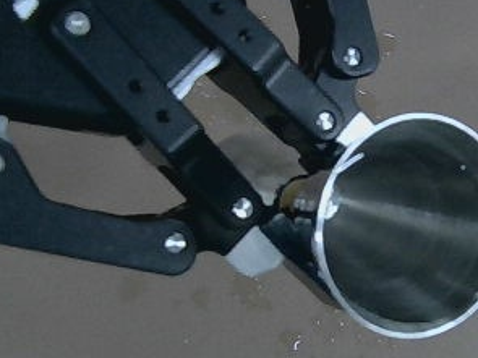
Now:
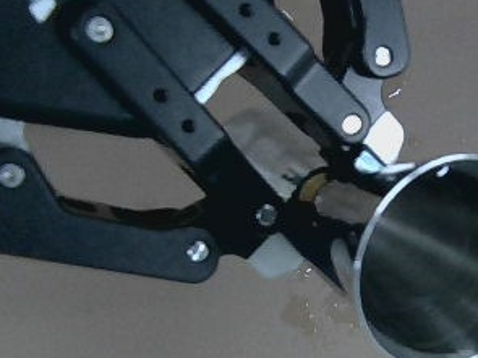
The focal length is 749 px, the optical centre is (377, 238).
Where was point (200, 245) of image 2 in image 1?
moved
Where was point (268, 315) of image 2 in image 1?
out of view
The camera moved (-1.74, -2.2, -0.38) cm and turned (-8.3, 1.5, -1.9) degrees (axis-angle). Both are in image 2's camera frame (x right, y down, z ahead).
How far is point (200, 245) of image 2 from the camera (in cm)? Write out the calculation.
In image 1: it moved, so can't triangulate
Depth ~ 18.2 cm
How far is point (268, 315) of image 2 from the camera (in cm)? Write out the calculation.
In image 1: out of view, so can't triangulate
Depth ~ 41.0 cm
